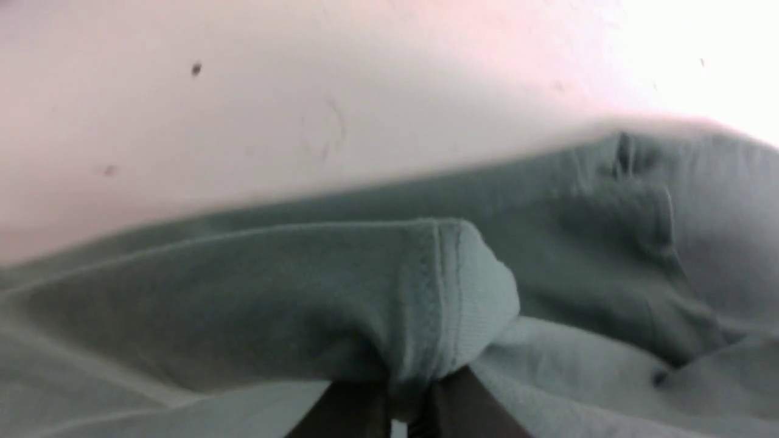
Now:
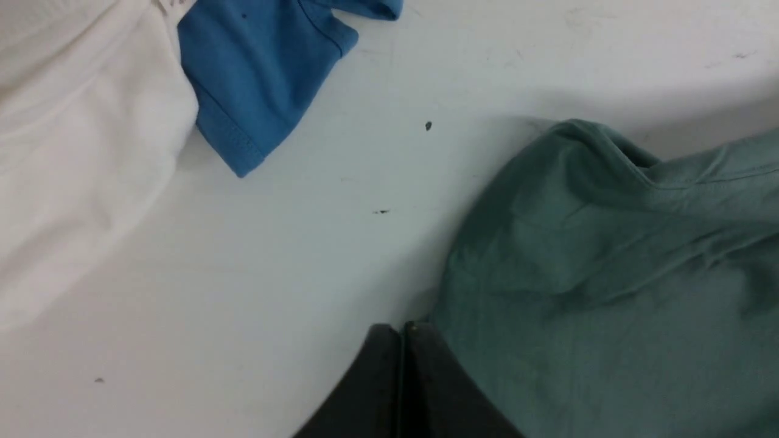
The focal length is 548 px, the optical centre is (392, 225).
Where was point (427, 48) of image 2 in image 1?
out of view
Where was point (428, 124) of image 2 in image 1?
[197, 68]
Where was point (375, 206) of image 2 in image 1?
[104, 153]
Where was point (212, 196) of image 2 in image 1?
out of view
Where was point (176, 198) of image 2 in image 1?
out of view
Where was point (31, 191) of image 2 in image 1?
out of view
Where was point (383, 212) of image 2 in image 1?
[116, 163]
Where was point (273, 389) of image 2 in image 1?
out of view
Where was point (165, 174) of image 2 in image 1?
out of view
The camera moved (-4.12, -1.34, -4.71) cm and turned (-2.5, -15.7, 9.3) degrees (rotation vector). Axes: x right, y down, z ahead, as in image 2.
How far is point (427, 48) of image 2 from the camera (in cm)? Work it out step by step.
In image 1: out of view, so can't triangulate
Depth by eye ≈ 26.6 cm
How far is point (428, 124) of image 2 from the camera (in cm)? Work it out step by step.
In image 1: (197, 68)
Lens distortion: small
With the camera's turn undone = (197, 68) rotated by (2.5, 15.7, -9.3) degrees = (330, 73)
Shift in x = 330 - 428 = -98 px
Pixels from centre = 330 - 392 = -62 px
Depth = (focal length * move right - pixels from centre * move ahead) / shift = (548 * (-4.12) - (-62) * (-4.71)) / (-98) = (-2257.76 - 292.02) / (-98) = -2549.78 / (-98) = 26.0 cm
